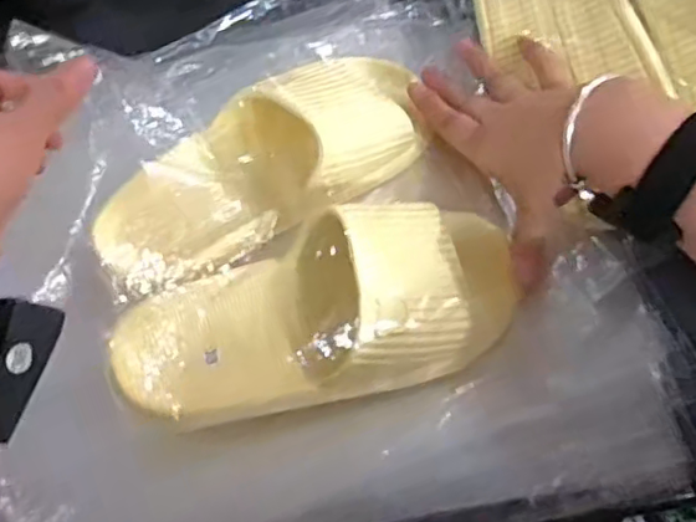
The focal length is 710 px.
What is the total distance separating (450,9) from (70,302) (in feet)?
1.11

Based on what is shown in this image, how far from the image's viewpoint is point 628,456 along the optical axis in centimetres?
40.6

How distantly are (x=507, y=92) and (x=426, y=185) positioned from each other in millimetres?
81

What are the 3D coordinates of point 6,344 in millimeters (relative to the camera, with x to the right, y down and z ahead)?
(-162, 40, 336)

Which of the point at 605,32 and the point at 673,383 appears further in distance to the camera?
the point at 605,32

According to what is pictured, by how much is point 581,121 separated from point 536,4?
155 millimetres

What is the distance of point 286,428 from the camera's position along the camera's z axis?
43.4 centimetres

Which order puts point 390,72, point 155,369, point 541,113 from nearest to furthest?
1. point 155,369
2. point 541,113
3. point 390,72

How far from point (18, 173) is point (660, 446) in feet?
1.23

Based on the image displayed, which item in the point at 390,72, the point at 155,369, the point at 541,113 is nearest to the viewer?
the point at 155,369

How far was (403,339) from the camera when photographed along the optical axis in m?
0.39

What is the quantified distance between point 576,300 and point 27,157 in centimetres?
31.5

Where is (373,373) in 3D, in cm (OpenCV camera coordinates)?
(1.4, 6.2, 39.2)

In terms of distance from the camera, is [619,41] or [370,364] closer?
[370,364]

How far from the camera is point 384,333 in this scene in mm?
385

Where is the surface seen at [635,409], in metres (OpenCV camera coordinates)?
(0.168, 0.087, 0.413)

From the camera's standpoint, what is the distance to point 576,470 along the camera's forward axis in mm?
405

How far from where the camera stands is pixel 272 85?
0.44 metres

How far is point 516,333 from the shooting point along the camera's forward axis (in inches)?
16.83

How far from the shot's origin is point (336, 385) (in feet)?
1.29

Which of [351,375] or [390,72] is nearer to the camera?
[351,375]

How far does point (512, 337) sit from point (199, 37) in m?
0.32

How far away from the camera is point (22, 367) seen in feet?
1.12
